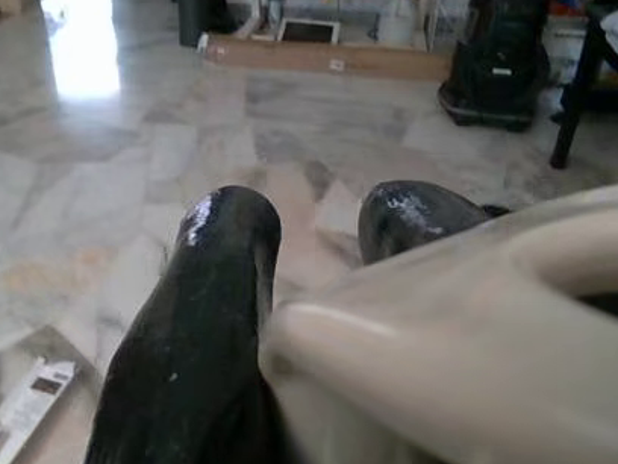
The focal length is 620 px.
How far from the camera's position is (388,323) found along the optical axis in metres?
0.087

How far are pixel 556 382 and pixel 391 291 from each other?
0.087 feet

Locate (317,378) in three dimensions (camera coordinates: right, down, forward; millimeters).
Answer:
(1, 22, 93)

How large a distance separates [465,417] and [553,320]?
1.7 cm

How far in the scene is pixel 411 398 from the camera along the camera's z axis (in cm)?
8.2

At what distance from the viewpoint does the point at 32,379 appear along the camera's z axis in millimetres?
1036

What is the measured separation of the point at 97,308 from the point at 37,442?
0.322m

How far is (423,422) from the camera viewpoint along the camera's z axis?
8.2 cm

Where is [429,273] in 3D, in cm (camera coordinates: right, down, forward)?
(1.8, 0.6, 9.6)

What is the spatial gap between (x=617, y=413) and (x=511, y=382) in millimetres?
11

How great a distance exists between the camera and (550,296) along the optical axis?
8.7 cm

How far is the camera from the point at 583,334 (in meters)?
0.079

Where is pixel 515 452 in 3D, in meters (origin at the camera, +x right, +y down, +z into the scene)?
(0.025, 0.026, 0.075)

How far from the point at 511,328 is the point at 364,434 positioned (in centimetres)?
2.9

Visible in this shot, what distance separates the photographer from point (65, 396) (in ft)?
3.456

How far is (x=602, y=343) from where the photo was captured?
0.254 feet

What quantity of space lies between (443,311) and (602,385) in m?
0.021

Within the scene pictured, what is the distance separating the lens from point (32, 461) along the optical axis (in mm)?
949
